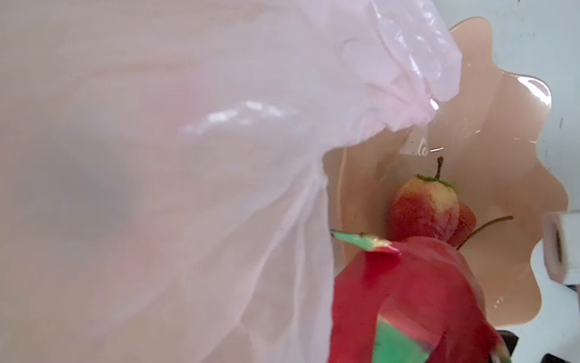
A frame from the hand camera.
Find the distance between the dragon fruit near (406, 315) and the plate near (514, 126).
282 mm
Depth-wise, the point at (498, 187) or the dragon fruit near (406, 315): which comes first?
The dragon fruit near (406, 315)
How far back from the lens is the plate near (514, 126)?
383 mm
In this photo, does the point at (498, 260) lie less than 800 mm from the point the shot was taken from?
Yes
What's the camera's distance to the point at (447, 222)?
332 mm
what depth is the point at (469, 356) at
168 mm
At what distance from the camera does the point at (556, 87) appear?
489 mm
